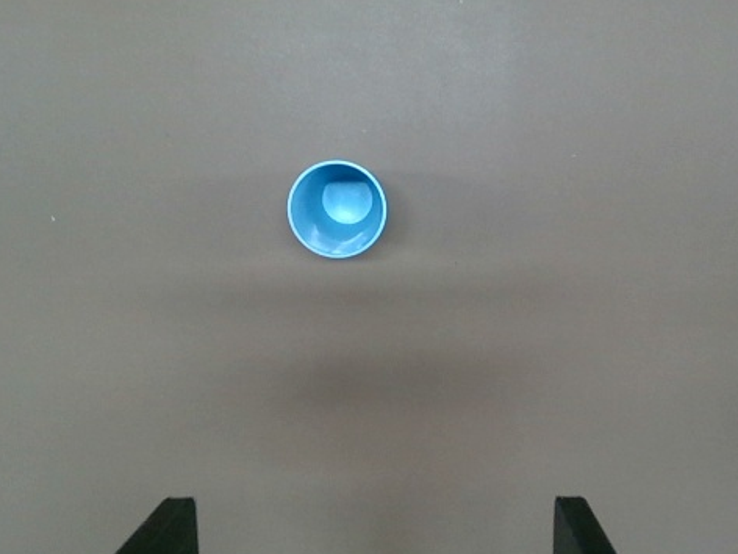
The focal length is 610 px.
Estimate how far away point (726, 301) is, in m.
0.626
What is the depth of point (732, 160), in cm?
59.2
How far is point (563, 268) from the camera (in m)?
0.613
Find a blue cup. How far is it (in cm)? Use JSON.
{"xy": [336, 204], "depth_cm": 58.2}
